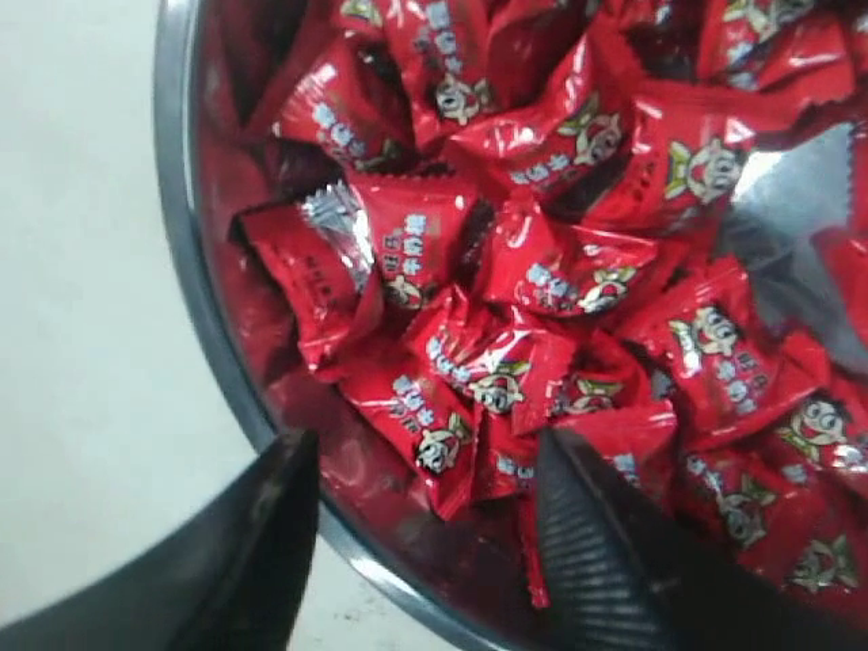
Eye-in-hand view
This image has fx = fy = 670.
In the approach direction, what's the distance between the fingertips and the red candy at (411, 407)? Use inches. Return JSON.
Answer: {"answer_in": 1.6}
